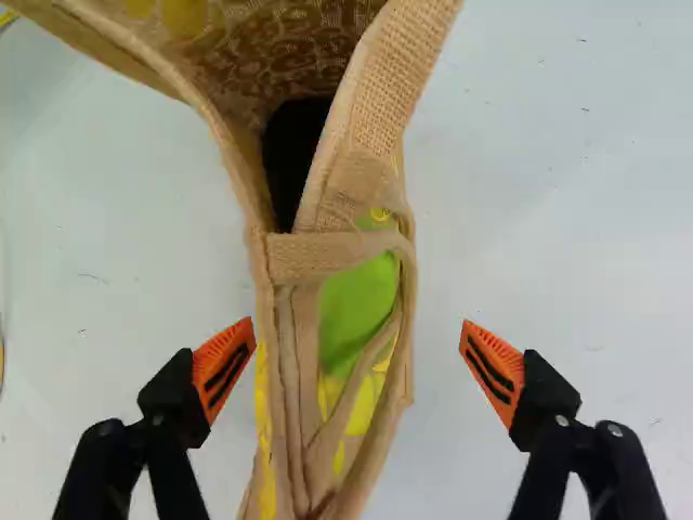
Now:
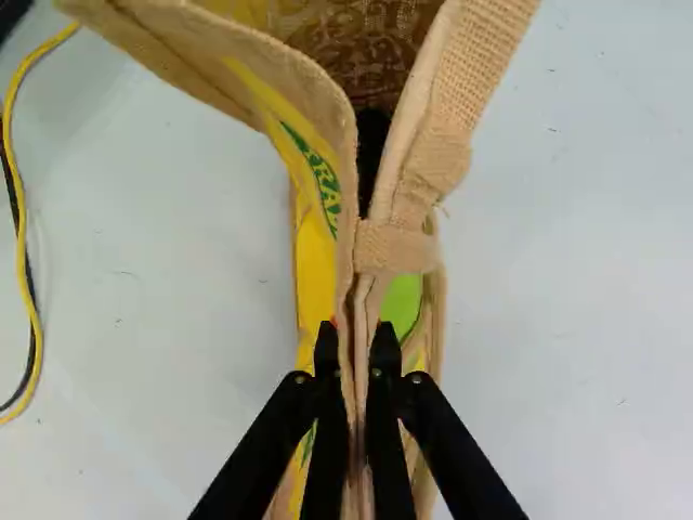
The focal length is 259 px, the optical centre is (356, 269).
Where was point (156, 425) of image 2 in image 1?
hidden
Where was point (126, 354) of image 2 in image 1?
[91, 369]
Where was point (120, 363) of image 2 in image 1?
[86, 378]
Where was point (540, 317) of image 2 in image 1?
[570, 329]
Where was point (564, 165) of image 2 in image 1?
[600, 149]
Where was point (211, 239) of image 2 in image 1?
[185, 237]
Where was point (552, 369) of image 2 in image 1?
[582, 388]
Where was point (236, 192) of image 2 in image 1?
[213, 181]
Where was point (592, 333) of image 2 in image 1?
[629, 346]
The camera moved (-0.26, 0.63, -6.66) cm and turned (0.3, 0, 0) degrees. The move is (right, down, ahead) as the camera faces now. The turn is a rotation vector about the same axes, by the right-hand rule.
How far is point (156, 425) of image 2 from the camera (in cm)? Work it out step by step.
Same point in image 1: hidden, so can't triangulate
Depth ≈ 49.7 cm
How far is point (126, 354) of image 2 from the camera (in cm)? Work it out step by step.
Same point in image 1: (91, 369)
Lens distortion: too large to triangulate
Depth ≈ 48.5 cm
